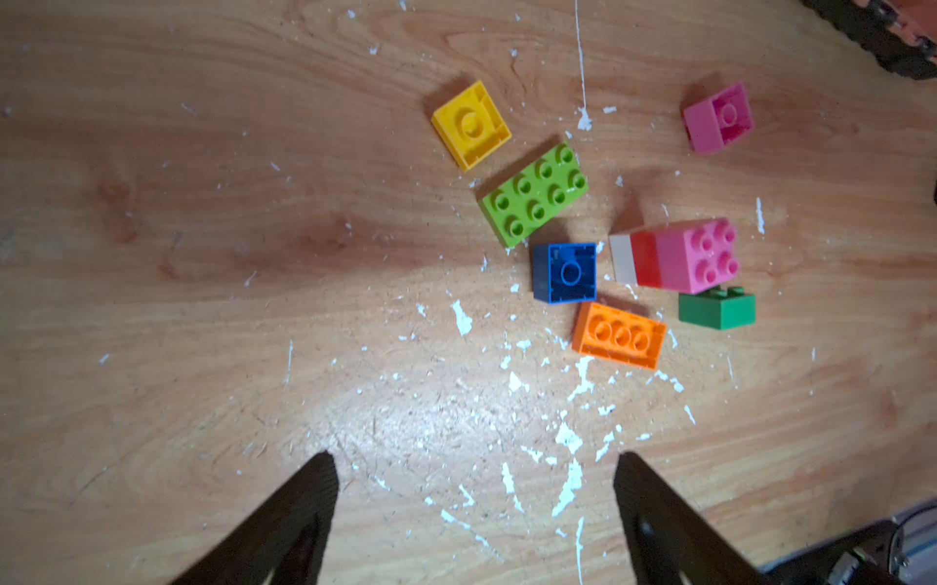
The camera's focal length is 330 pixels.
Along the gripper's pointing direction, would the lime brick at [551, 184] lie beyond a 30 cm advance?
No.

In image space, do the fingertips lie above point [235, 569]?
Yes.

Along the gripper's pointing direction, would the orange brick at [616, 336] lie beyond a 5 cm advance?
Yes.

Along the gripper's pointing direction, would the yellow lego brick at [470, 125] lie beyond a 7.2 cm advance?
Yes.

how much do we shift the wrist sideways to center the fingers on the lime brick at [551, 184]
Right by 4.6 cm.

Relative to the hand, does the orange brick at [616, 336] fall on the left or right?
Right.

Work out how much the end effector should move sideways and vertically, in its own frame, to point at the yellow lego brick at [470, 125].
Left by 0.2 cm, up by 7.9 cm.

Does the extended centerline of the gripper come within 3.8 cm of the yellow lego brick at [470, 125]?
No.

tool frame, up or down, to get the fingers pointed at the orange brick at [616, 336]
Down.

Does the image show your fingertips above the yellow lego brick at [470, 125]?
No.

